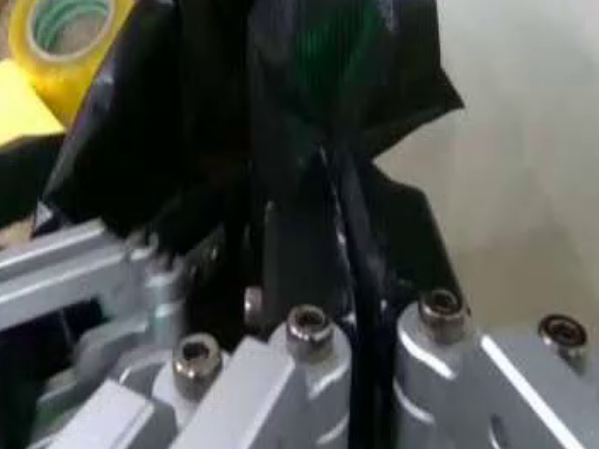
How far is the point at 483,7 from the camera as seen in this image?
0.243 m

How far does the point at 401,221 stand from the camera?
0.110 m

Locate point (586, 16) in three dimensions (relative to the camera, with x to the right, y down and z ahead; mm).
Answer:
(115, -63, 224)

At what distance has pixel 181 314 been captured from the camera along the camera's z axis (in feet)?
0.487

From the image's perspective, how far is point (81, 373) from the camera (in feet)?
0.463

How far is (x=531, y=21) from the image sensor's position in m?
0.238

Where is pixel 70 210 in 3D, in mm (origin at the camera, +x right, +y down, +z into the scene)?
(-72, -3, 169)

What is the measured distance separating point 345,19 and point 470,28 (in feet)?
0.515

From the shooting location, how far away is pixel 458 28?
0.833ft

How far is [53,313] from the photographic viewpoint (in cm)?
13.6

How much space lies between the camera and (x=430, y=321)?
90mm

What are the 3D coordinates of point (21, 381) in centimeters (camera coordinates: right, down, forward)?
(-6.5, 2.7, 12.8)

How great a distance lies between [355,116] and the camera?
0.124m
